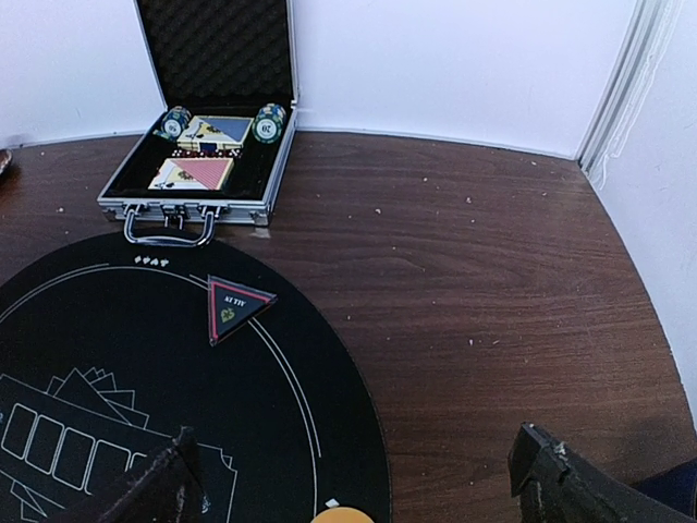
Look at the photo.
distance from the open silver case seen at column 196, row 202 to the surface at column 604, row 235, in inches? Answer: Around 19.1 inches.
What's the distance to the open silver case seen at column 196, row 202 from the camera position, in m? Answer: Looks like 0.346 metres.
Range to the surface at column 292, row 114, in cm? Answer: Maybe 46.3 centimetres.
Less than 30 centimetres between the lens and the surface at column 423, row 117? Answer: no
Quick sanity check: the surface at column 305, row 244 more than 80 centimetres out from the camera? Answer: no
